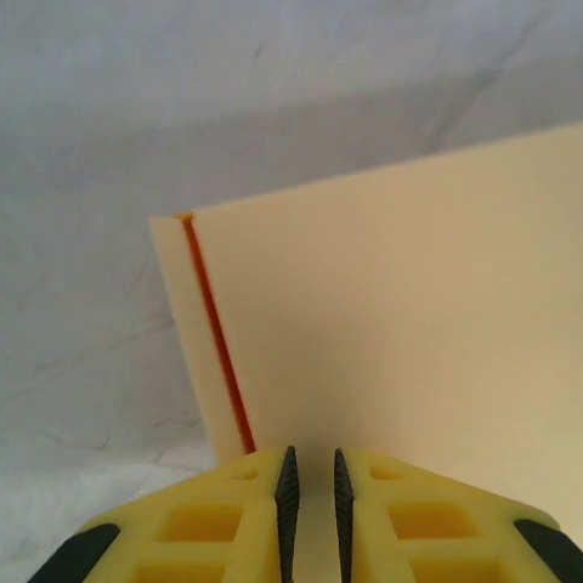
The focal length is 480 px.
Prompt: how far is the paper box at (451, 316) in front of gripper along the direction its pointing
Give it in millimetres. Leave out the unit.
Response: 25

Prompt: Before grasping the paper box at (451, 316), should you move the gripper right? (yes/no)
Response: Yes

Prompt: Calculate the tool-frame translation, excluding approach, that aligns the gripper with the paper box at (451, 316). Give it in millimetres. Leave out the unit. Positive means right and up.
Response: [30, 21]

